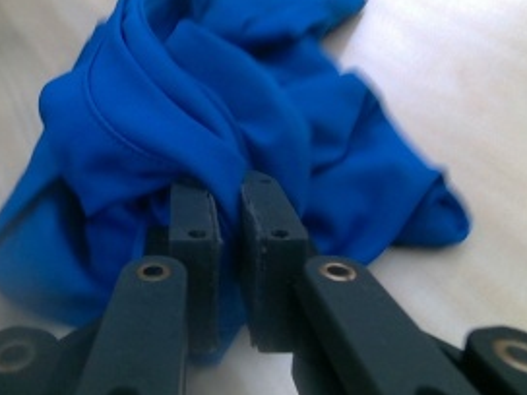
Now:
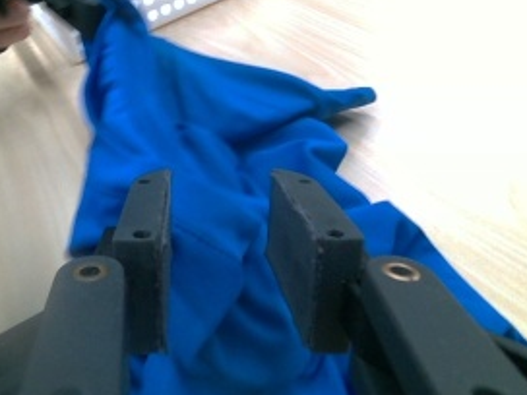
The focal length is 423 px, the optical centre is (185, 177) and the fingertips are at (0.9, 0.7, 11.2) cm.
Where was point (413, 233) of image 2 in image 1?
[371, 106]
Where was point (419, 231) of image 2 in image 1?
[376, 103]
